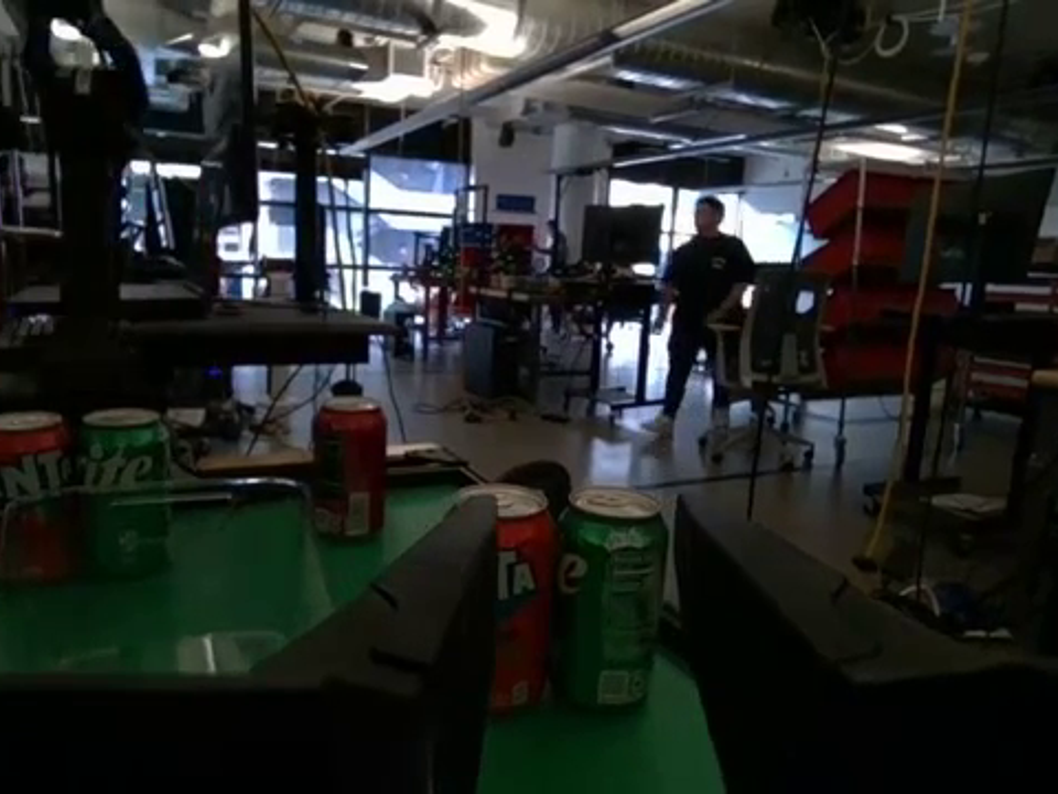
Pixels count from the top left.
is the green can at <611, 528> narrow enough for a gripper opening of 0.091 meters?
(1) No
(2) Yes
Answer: (2) Yes
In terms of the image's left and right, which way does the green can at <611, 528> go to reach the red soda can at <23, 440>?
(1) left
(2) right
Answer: (1) left
